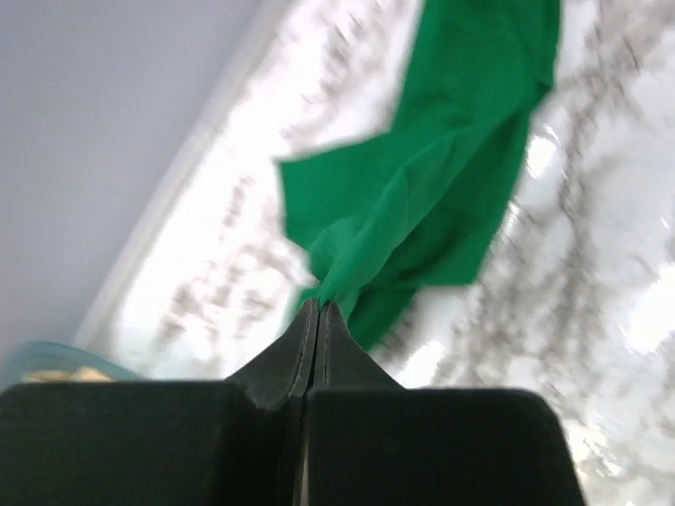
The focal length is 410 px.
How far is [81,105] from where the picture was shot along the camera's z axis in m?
0.418

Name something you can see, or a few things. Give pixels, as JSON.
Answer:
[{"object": "green t-shirt", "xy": [422, 200]}]

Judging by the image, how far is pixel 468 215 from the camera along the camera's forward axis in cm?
39.7

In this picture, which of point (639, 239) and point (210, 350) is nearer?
point (639, 239)

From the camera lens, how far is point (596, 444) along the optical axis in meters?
0.361

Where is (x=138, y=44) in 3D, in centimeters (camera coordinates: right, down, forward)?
(-21.4, -22.7, 43.5)

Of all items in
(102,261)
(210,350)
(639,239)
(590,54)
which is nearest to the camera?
(639,239)

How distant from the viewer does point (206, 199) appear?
532 mm

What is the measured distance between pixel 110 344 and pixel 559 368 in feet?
1.755

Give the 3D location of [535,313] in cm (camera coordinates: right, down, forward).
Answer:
(18.6, 5.3, 39.3)

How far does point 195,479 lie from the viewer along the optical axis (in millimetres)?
32

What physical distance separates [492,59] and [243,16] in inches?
12.62

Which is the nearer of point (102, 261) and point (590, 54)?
point (590, 54)

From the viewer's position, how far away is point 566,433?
36.9 centimetres

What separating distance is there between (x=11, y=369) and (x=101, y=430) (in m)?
0.600

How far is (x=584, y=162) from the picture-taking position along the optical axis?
1.311 feet

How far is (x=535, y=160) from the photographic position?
0.414 meters

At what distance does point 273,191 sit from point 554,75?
33.0 cm
